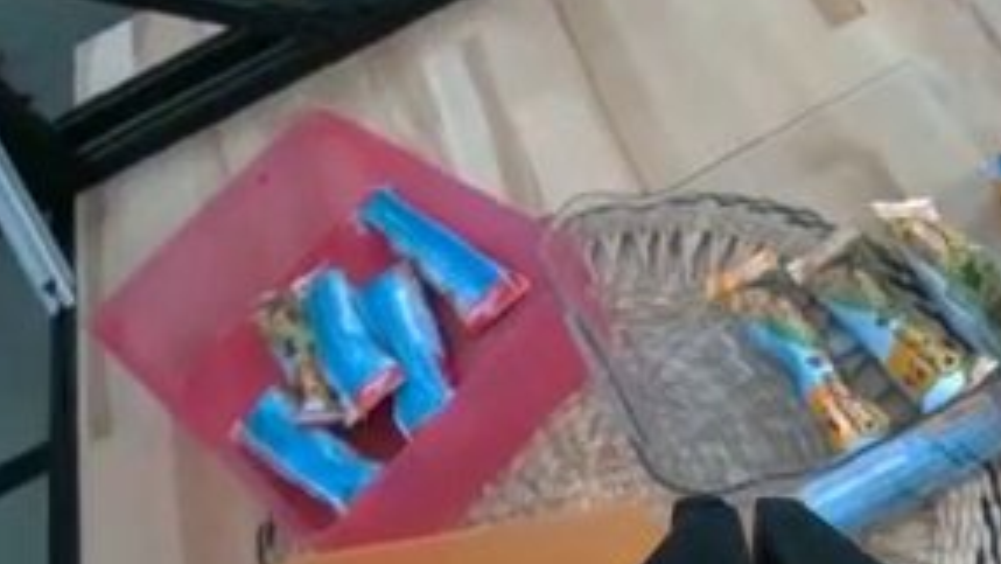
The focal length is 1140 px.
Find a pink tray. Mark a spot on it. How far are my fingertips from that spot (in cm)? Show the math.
Where the fingertips would meet: at (769, 559), depth: about 10.9 cm
Pink tray: at (271, 229), depth: about 68.6 cm
Ahead = object depth - fingertip depth = 68.6 - 10.9 = 57.7 cm
Right of the fingertips: about -24.4 cm
Down from the fingertips: about -10.0 cm
Distance = sqrt(ahead^2 + right^2 + down^2) = sqrt(57.7^2 + (-24.4)^2 + (-10.0)^2) = 63.4 cm
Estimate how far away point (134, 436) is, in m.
0.67
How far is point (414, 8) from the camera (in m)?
0.80
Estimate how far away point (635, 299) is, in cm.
60.4
